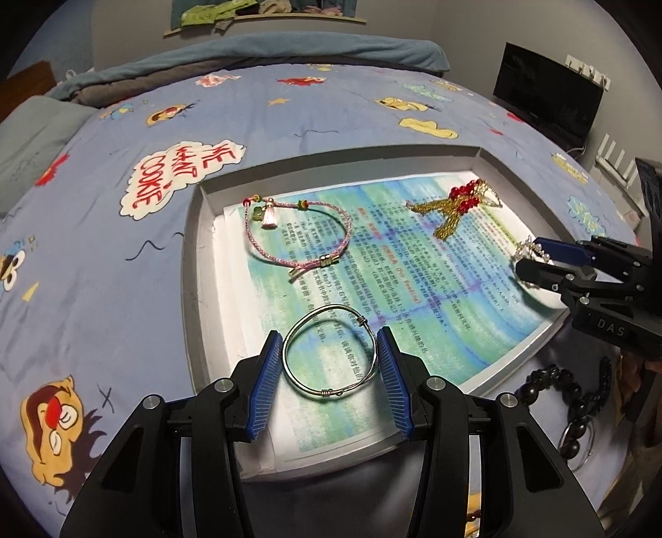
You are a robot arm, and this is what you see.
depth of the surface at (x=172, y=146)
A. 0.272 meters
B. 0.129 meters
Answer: A
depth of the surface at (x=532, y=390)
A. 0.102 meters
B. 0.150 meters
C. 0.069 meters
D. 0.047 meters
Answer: A
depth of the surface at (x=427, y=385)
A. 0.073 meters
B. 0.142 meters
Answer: A
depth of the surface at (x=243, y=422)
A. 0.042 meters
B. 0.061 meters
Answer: B
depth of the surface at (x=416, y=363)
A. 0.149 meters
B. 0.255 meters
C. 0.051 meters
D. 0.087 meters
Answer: D
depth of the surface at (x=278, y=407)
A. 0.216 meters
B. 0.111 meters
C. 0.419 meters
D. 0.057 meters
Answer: B
